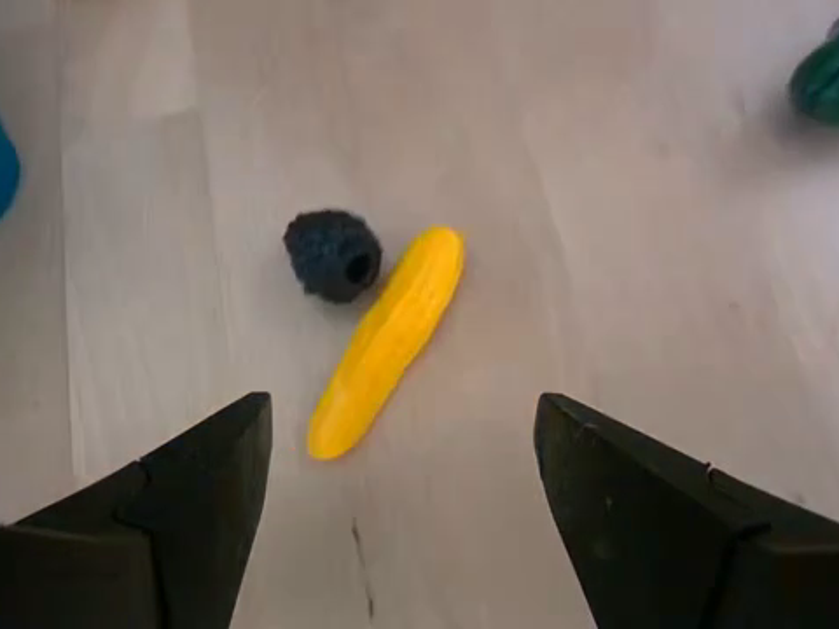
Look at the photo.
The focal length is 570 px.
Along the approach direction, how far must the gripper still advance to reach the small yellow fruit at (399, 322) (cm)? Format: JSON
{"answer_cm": 3.0}

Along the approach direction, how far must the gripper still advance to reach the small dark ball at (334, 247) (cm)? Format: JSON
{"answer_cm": 3.7}

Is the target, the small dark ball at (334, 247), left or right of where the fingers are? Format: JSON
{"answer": "left"}

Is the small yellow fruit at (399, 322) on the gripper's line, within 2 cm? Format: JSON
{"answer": true}

